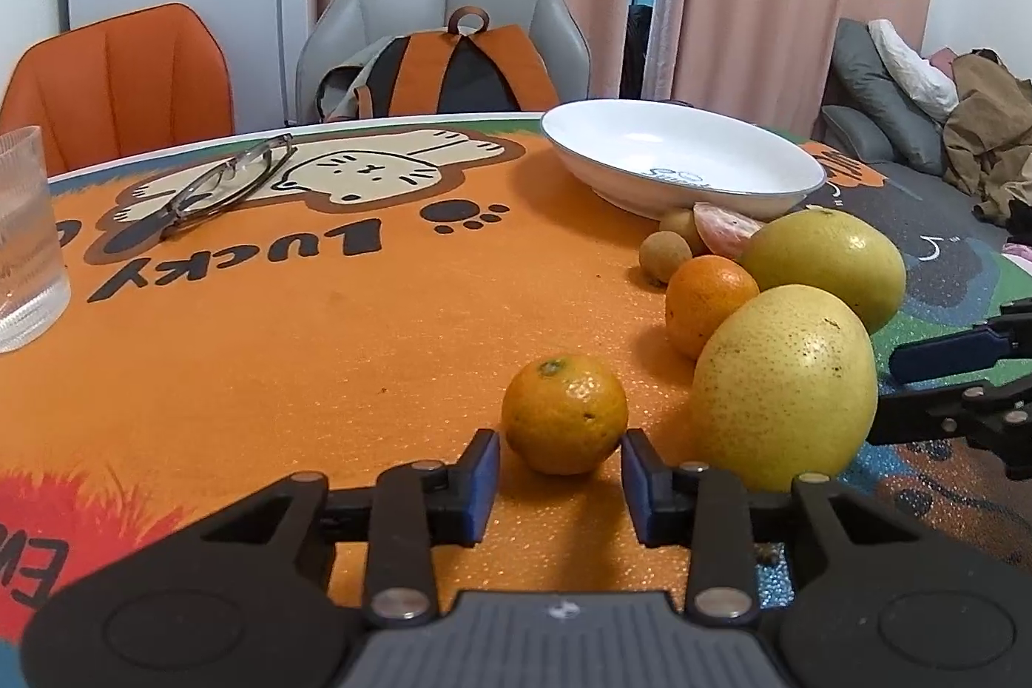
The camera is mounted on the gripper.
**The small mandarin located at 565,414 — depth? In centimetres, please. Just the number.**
14.8

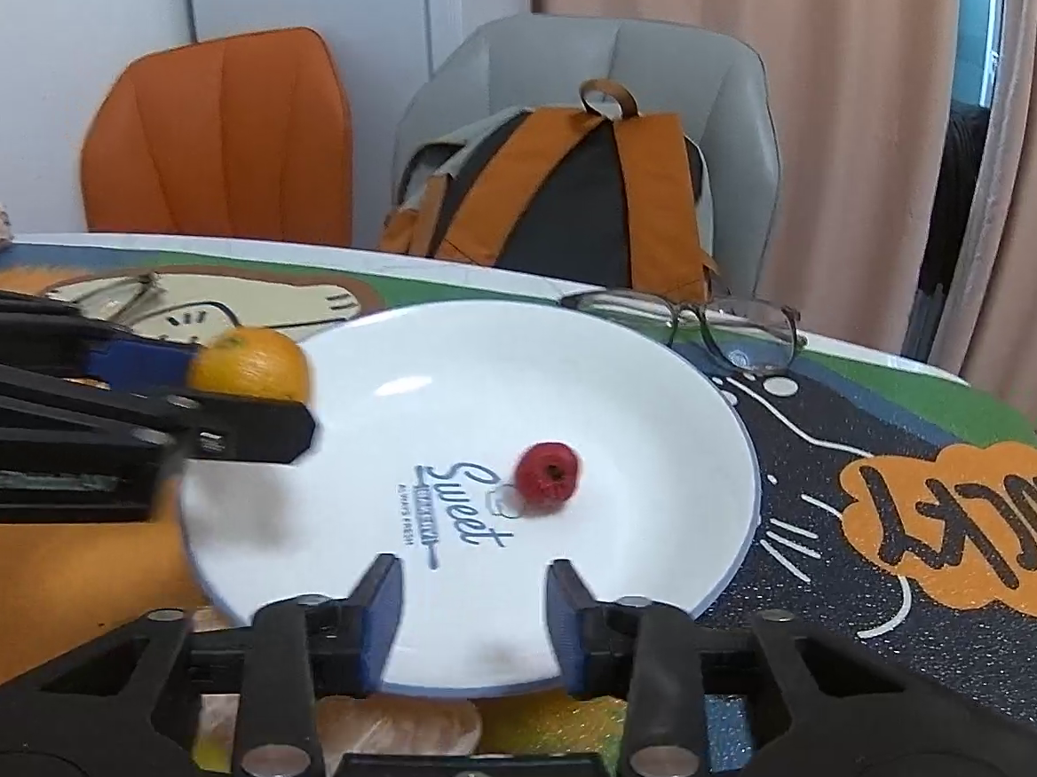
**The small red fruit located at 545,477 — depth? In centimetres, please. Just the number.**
24.2

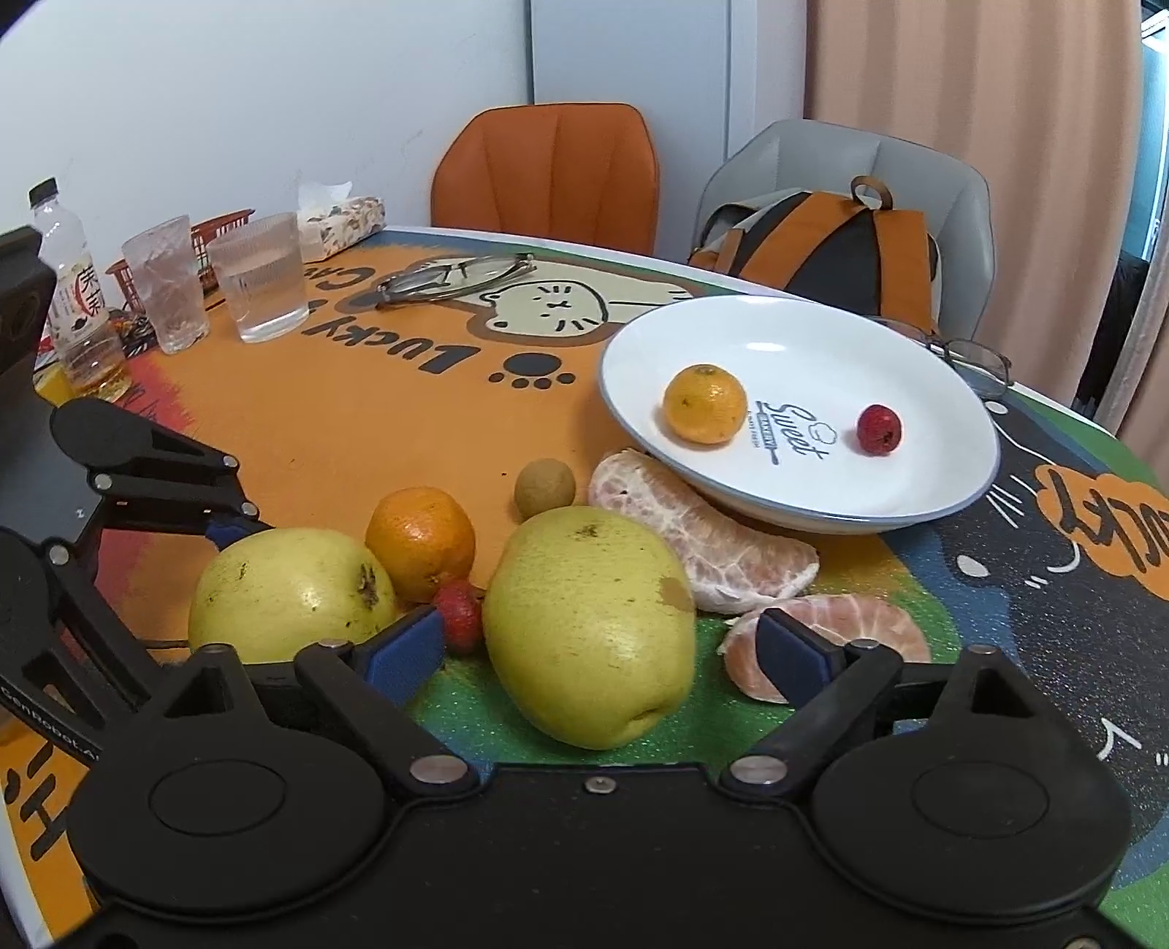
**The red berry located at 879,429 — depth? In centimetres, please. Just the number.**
24.7

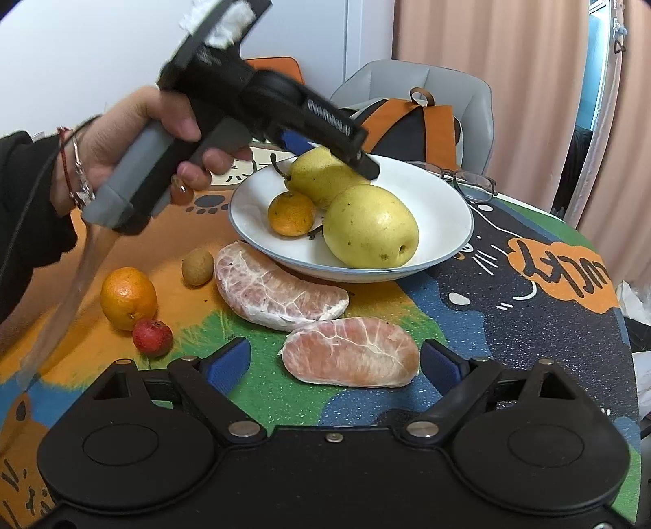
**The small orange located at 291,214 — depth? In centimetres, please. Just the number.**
23.8

